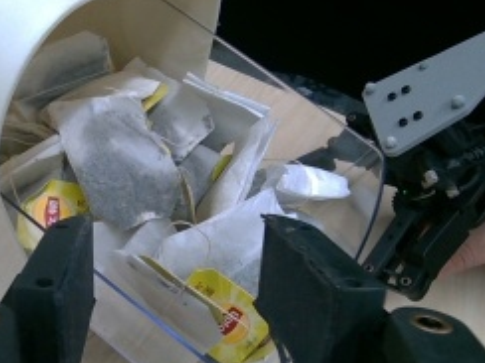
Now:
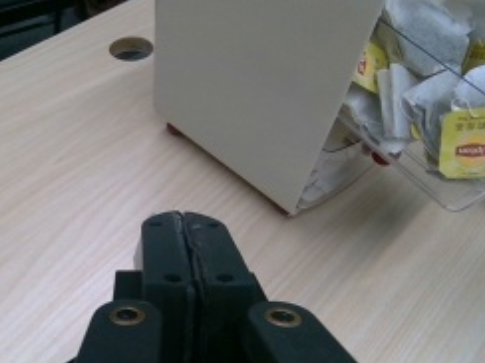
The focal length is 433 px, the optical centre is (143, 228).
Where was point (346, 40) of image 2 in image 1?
out of view
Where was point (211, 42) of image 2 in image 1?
out of view
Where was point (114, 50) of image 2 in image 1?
out of view
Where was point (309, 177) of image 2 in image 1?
hidden
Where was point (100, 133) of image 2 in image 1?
out of view
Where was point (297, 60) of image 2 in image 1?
out of view
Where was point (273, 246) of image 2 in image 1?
out of view
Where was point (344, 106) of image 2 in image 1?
hidden
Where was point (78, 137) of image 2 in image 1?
out of view
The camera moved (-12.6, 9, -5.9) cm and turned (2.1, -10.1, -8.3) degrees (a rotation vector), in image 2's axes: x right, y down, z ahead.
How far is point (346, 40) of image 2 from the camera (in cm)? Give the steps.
Same point in image 1: out of view, so can't triangulate
Depth by eye ≈ 21.4 cm
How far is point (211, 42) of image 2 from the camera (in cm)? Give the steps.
Same point in image 1: out of view, so can't triangulate
Depth by eye ≈ 28.6 cm
